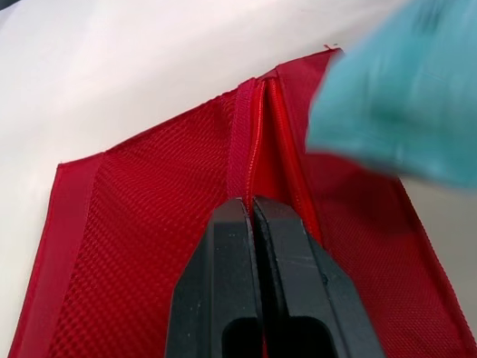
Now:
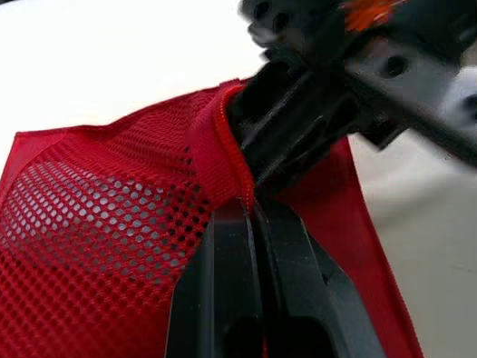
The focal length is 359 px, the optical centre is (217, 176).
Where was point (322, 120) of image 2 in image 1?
moved
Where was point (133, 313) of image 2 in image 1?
hidden
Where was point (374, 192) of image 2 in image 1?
hidden
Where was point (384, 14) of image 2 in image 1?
moved
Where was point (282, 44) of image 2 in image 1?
moved
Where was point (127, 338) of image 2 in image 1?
hidden
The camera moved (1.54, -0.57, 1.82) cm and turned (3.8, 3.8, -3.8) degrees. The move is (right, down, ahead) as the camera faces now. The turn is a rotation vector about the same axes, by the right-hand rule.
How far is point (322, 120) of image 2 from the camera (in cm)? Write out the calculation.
Match in image 1: it moved, so can't triangulate
Depth ≈ 9.9 cm
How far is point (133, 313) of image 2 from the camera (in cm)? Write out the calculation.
Match in image 1: hidden, so can't triangulate
Depth ≈ 10.5 cm
